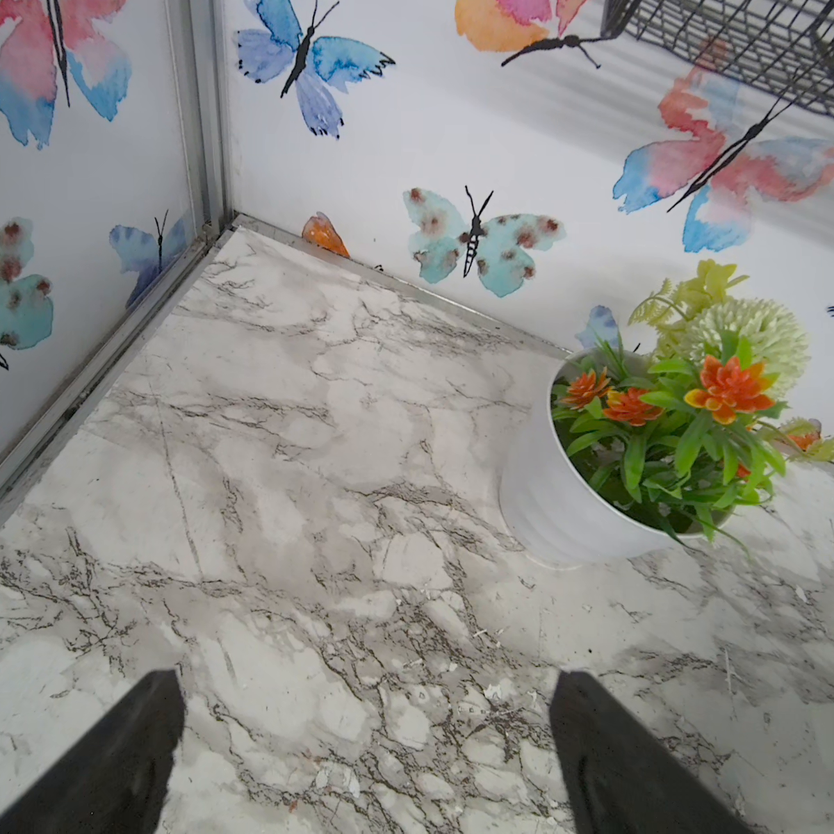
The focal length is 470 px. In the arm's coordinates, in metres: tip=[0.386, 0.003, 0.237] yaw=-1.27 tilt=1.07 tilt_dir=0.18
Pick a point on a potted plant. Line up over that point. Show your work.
Potted plant: at (663, 447)
Where the gripper would land: (282, 735)
Error right in the image ~ 0.180 m
Error up in the image ~ 0.117 m
Image right, in the arm's axes = (cos(yaw), sin(yaw)) = (cos(-1.27), sin(-1.27)) = (0.296, -0.955)
Image up, in the arm's axes = (-sin(yaw), cos(yaw)) = (0.955, 0.296)
Move = error right * image right + error up * image up = 0.180 * (0.296, -0.955) + 0.117 * (0.955, 0.296) = (0.165, -0.137) m
Goal = tip + move = (0.386, 0.003) + (0.165, -0.137) = (0.551, -0.134) m
Length of the move = sqrt(0.165**2 + (-0.137)**2) = 0.214 m
Lined up already (within 0.02 m)? 0.214 >= 0.02, so no
